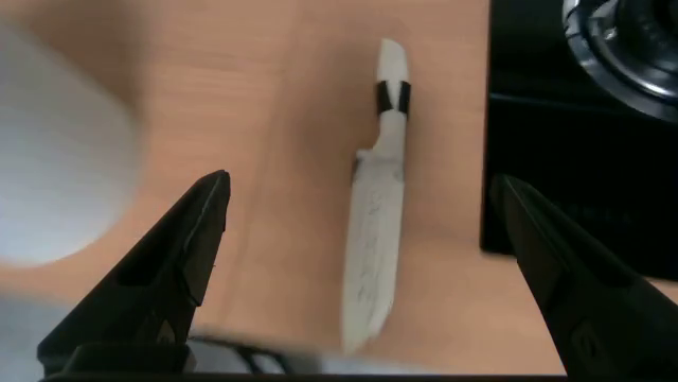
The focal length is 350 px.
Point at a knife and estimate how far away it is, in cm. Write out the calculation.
Pixel: (376, 227)
Endpoints: (352, 194), (403, 199)
Size in pixels = √((403 - 352)² + (199 - 194)²) = 51 px
Physical size ≈ 4.4 cm
Depth = focal length · physical size / size in pixels = 350 · 4.4 / 51 = 30.2 cm
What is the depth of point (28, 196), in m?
0.22
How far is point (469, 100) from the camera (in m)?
0.34
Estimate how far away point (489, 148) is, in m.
0.32
